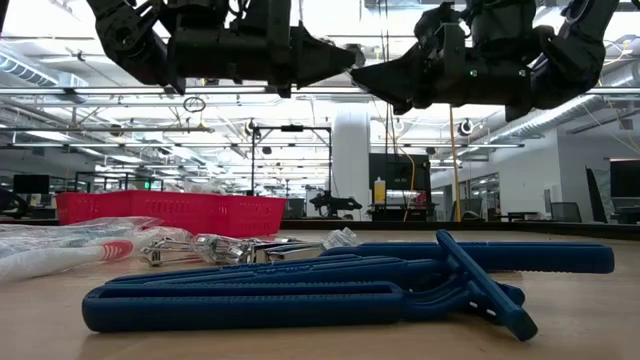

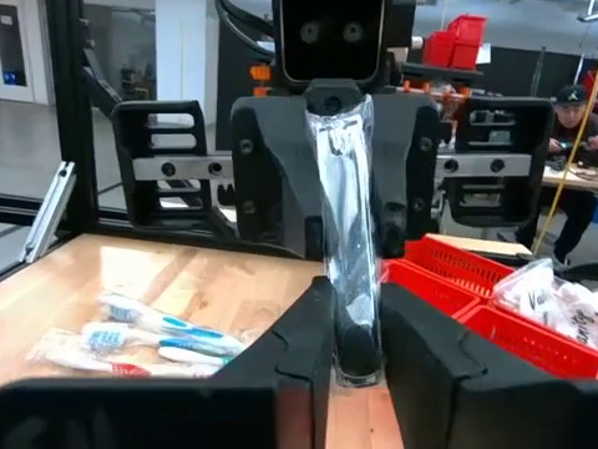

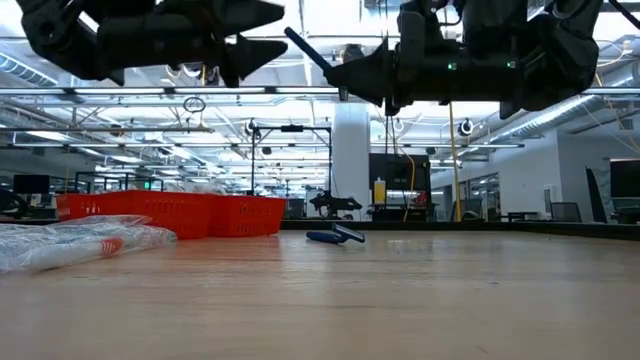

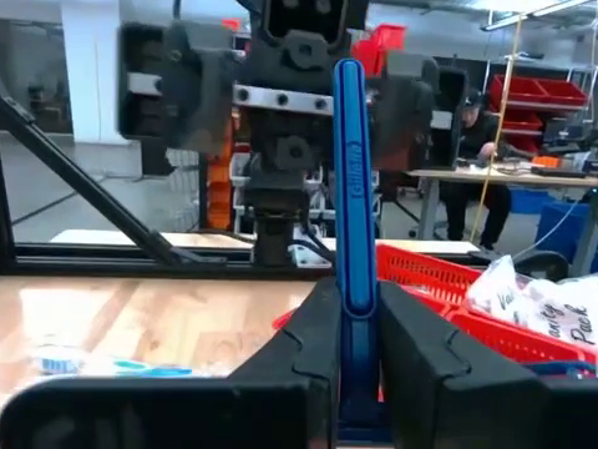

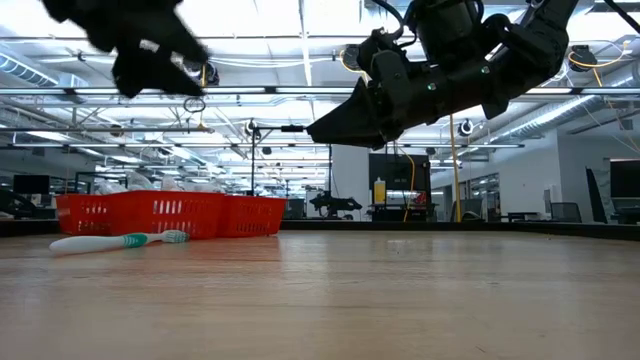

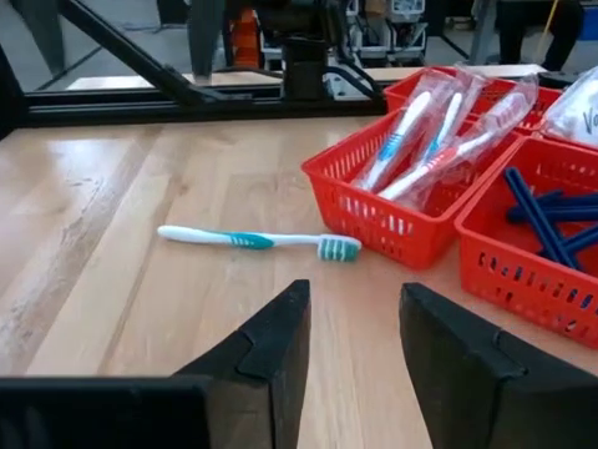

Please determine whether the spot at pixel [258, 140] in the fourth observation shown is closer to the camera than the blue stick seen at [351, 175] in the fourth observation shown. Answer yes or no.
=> no
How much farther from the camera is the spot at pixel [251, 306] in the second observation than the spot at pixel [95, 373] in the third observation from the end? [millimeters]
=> 112 mm
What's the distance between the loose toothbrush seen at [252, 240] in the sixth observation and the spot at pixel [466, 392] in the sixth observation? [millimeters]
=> 247 mm
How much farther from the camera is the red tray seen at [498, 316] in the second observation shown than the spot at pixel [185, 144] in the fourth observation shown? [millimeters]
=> 190 mm
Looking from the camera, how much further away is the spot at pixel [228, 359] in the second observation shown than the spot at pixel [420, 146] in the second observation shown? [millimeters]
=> 209 mm
